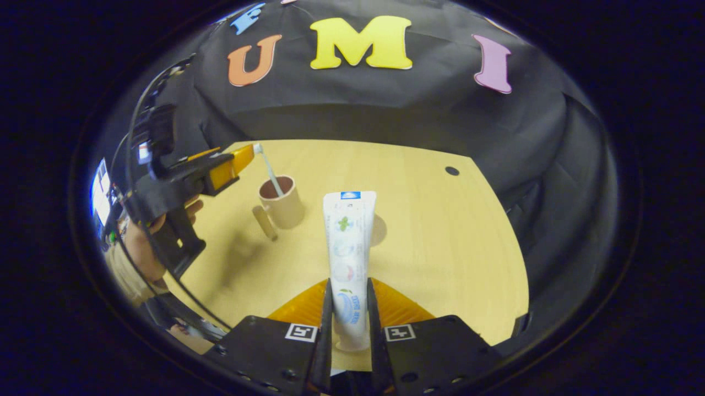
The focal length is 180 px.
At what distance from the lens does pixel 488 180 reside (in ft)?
2.03

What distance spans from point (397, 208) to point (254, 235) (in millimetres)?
331

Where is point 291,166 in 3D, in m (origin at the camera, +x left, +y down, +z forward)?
(0.198, -0.133, 0.526)

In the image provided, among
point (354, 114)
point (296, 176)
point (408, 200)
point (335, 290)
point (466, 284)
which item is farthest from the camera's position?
point (354, 114)

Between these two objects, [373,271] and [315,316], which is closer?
[315,316]

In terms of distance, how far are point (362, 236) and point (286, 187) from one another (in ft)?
0.87

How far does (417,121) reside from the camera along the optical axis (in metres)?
0.54

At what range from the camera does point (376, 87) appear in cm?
47.6

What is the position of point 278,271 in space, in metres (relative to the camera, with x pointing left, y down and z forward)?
(0.137, 0.142, 0.283)

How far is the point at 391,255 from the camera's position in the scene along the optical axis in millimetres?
315

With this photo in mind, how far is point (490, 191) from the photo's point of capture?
17.95 inches

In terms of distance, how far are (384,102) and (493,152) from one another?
1.601 feet

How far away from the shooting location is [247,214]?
381mm

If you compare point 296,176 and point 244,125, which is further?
point 244,125

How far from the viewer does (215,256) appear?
0.29 metres

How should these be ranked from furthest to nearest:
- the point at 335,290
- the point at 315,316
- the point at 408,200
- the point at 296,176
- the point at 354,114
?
the point at 354,114 > the point at 296,176 > the point at 408,200 > the point at 335,290 > the point at 315,316

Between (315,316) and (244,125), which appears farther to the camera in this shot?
(244,125)

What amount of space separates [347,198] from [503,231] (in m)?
0.47

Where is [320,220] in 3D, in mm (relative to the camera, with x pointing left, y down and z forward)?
(72, 40, 373)

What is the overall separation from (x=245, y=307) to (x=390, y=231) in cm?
33.8

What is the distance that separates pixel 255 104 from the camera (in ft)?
1.92

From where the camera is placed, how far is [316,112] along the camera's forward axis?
0.59m

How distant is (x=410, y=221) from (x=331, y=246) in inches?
11.37
